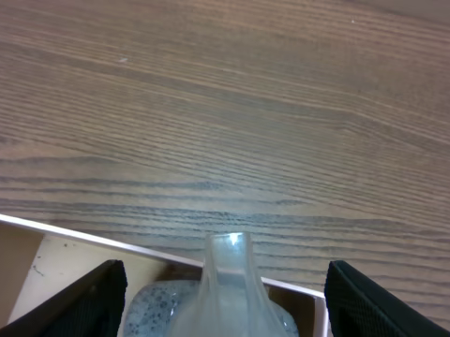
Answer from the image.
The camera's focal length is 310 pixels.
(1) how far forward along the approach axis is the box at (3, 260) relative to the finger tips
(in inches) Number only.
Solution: 2.9
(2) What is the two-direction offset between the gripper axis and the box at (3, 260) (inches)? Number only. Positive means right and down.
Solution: -5.4, 2.4
